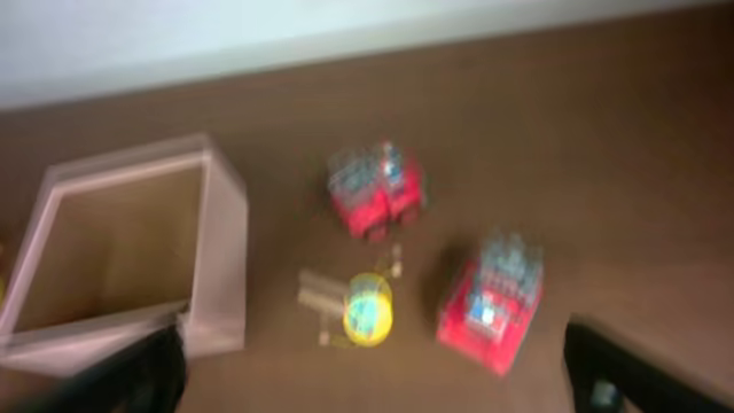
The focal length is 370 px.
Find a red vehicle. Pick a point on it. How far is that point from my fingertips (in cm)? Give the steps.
Where the fingertips would meet: at (362, 341), depth ~ 9.5 cm
Red vehicle: at (375, 179), depth ~ 38.1 cm
Ahead = object depth - fingertip depth = 38.1 - 9.5 = 28.6 cm
Right of the fingertips ~ 1.2 cm
Down from the fingertips ~ -6.1 cm
Total distance = sqrt(ahead**2 + right**2 + down**2) = sqrt(28.6**2 + 1.2**2 + (-6.1)**2) = 29.3 cm
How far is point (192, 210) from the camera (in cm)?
46.6
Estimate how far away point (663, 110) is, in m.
0.465
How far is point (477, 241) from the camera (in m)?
0.409
